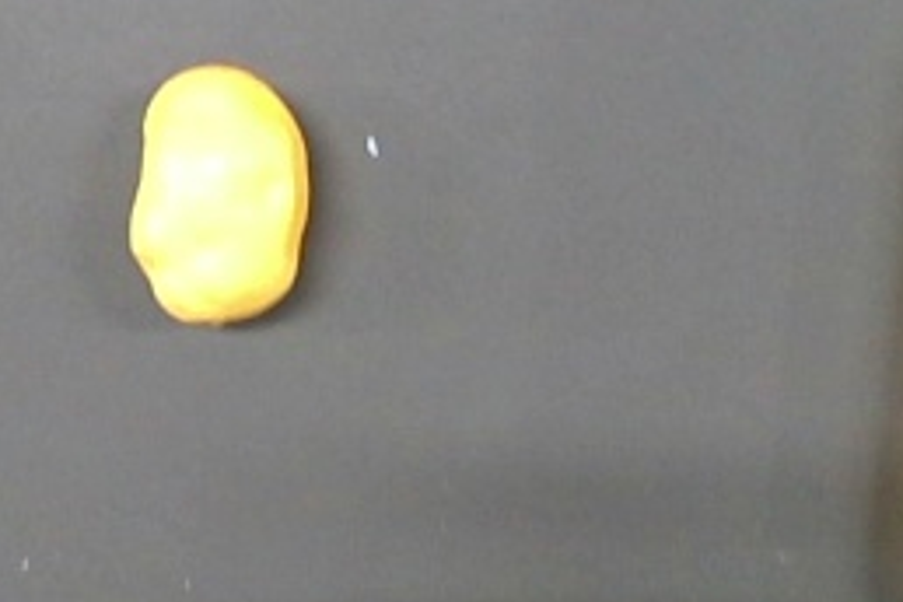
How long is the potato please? 0.095 meters
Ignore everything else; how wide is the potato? 0.065 meters
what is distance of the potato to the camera 0.494 meters
